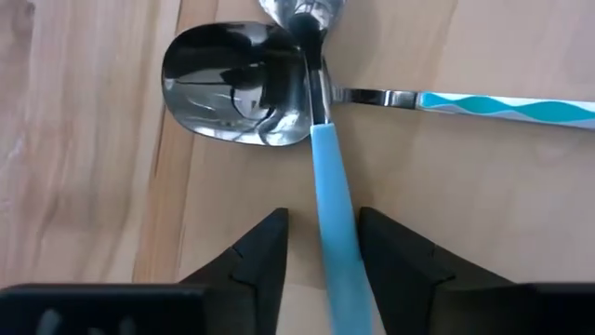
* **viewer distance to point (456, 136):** 10 cm
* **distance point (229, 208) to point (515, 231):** 10 cm
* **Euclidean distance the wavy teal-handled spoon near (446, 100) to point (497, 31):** 3 cm
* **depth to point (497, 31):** 10 cm
